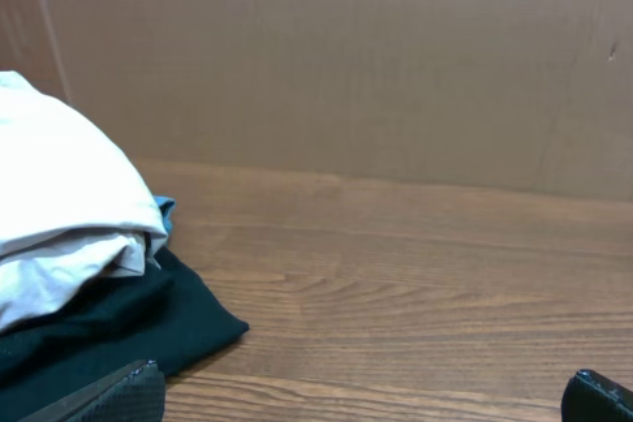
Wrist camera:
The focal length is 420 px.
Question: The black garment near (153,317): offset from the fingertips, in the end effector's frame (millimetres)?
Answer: The hand-frame displacement from the fingertips to the black garment near (153,317) is 149 millimetres to the left, 107 millimetres down and 166 millimetres forward.

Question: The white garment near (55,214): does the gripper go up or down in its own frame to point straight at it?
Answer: In the gripper frame, pointing straight at the white garment near (55,214) requires the gripper to move down.

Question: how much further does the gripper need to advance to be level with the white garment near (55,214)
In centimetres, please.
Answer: Counting only the direction the gripper points, the white garment near (55,214) is ahead of the jaw tips by 15.0 centimetres.

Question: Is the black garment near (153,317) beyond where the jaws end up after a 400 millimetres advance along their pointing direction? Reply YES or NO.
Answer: NO.

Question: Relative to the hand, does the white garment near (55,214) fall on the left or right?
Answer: In the photo, the white garment near (55,214) is found to the left of the gripper.

